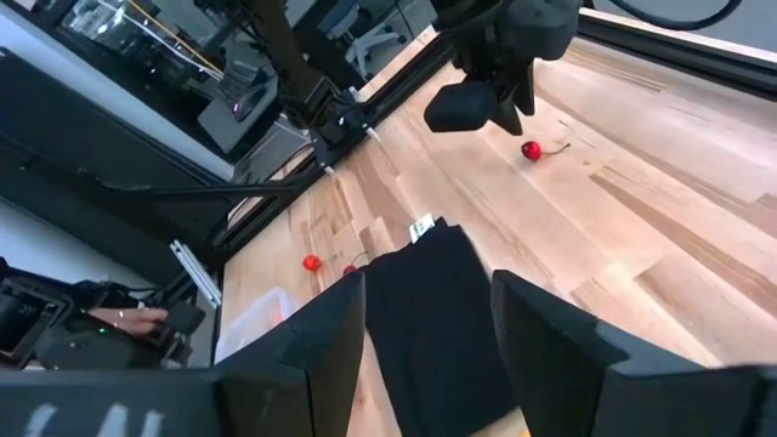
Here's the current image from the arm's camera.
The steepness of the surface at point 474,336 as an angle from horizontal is 6°.
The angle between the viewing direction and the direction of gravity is 53°.
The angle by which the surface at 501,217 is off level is 0°.
